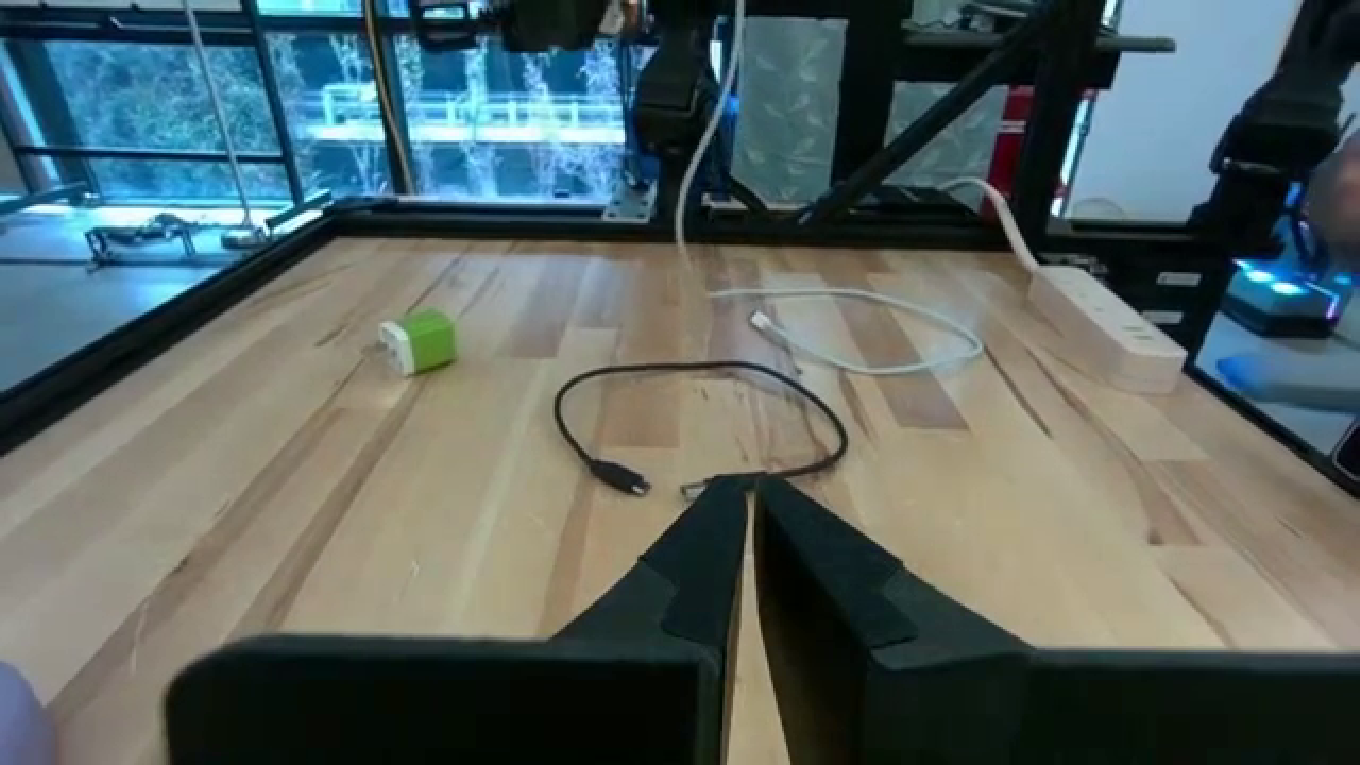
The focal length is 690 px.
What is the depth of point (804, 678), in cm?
7.6
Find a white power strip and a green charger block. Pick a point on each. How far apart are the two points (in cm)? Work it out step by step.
White power strip: at (1127, 349), depth ~ 47.2 cm
Green charger block: at (417, 338), depth ~ 46.0 cm
Difference in the image plane ~ 48.6 cm
Depth difference = 47.2 - 46.0 = 1.2 cm
Straight-line distance = sqrt(difference in the image plane**2 + depth difference**2) = sqrt(48.6**2 + 1.2**2) = 48.6 cm
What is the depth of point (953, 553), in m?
0.325
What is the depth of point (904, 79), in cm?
100.4
